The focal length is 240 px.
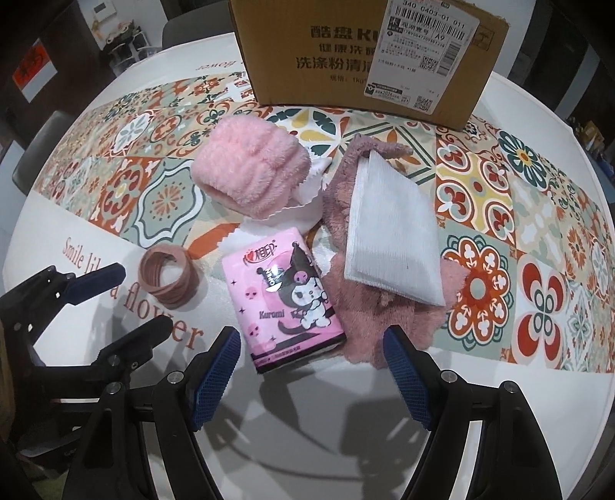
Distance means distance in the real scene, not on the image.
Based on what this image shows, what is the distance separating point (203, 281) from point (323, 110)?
0.20m

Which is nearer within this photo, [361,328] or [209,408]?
[209,408]

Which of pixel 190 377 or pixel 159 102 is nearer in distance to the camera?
pixel 190 377

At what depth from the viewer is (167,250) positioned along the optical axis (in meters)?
0.15

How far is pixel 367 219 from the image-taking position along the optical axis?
11.8 centimetres

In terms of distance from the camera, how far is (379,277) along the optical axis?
0.11 metres

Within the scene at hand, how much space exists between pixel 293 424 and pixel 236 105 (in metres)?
0.31

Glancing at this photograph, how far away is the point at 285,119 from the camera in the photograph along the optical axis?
20.6 centimetres

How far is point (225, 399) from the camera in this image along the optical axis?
0.13 metres

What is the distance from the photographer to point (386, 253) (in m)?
0.12

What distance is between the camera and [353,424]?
0.12 meters

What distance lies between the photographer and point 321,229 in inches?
6.42

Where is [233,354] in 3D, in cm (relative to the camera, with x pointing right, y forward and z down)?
(-3.7, 10.4, 4.3)

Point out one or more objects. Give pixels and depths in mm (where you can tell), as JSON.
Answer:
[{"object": "pink tissue pack", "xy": [286, 304], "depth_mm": 119}, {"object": "cardboard box", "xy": [357, 57]}, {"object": "mauve fluffy cloth", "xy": [369, 331], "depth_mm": 137}]

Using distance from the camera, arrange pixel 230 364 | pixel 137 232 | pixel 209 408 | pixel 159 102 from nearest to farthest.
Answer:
1. pixel 209 408
2. pixel 230 364
3. pixel 137 232
4. pixel 159 102

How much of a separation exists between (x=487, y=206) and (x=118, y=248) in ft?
1.14

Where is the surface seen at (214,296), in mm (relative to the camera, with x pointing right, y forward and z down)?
(-67, 154, 22)

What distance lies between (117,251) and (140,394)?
176 mm
